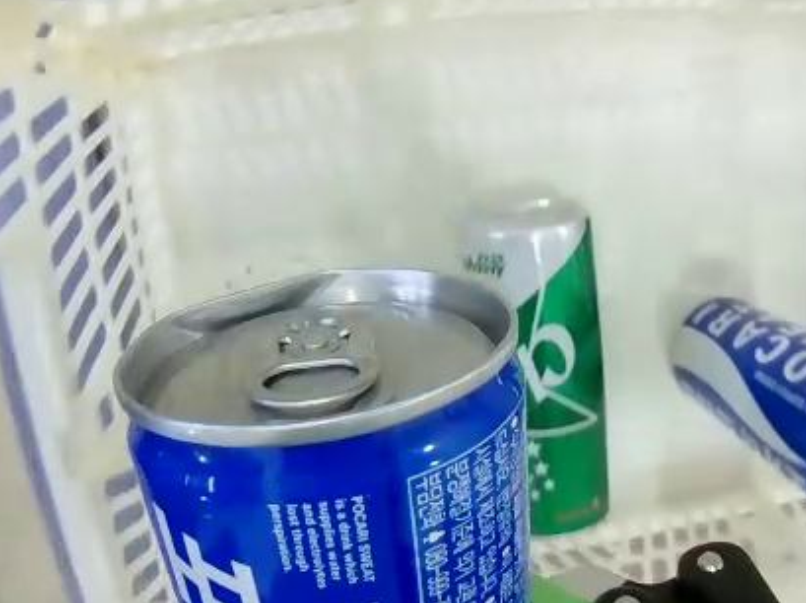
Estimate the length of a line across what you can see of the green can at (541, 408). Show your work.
True size ≈ 14.3 cm
Endpoints: (521, 194), (553, 533)
Size in the image = √((553 − 521)² + (533 − 194)²) = 341 px
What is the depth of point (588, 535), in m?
0.317
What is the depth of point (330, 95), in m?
0.285
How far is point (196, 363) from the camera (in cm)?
10.1
